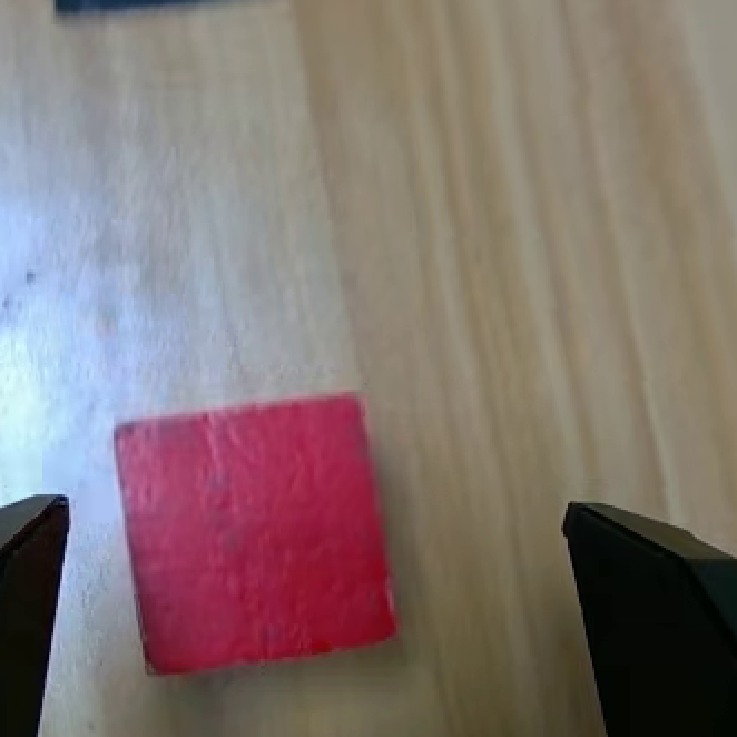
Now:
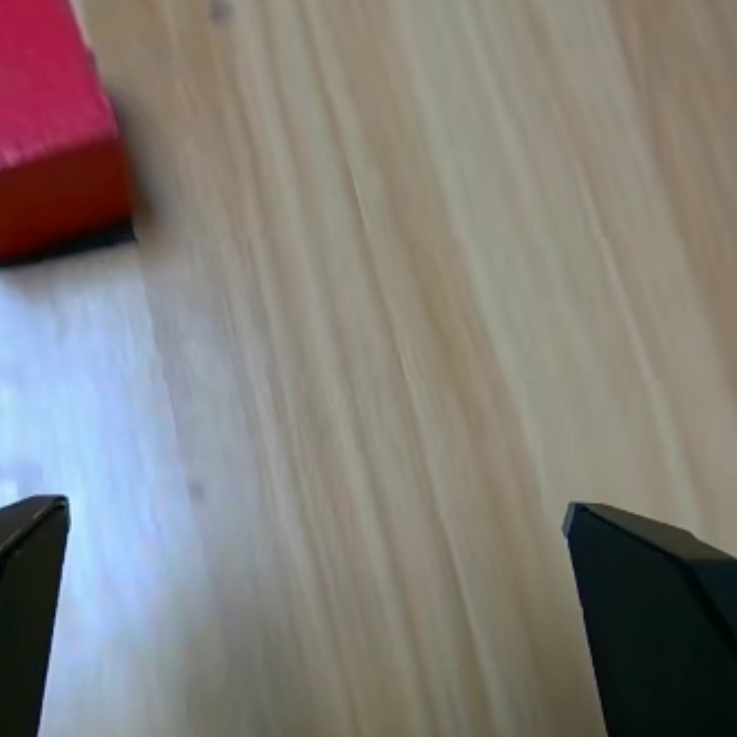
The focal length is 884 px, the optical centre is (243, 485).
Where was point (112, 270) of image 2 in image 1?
[259, 17]
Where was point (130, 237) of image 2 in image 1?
out of view
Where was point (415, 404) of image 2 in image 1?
[614, 198]
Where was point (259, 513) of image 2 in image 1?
[423, 315]
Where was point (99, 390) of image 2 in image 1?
[239, 160]
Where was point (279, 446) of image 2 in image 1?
[450, 238]
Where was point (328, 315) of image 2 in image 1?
[516, 85]
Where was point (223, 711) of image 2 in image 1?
hidden
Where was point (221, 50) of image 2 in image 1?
out of view
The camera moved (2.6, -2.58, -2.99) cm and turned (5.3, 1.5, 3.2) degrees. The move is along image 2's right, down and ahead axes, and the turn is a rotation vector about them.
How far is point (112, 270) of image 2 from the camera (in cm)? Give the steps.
Match in image 1: (259, 17)
Lens distortion: small
With the camera's turn undone = (259, 17) rotated by (-5.3, -1.5, -3.2) degrees = (213, 117)
Parallax in y = 117 − 270 = -153 px
Pixels from centre = 117 − 485 = -368 px
Depth = (focal length × move down − pixels from centre × move ahead) / parallax = (884 × (-2.58) − (-368) × (-2.99)) / (-153) = (-2280.72 − 1100.32) / (-153) = -3381.04 / (-153) = 22.1 cm
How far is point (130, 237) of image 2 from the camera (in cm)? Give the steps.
Match in image 1: out of view, so can't triangulate
Depth by eye ≈ 22.0 cm
